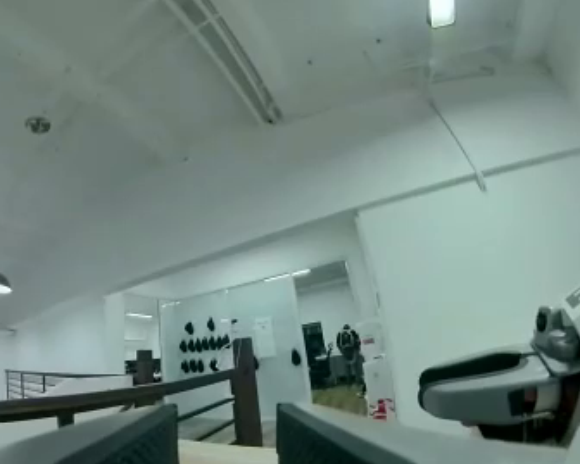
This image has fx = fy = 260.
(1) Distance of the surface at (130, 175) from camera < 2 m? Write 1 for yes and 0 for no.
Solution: 0
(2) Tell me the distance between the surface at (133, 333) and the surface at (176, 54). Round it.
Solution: ~4.4 m
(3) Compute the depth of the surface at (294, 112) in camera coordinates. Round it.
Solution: ~2.7 m
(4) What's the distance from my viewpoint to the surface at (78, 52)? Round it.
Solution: ~1.6 m
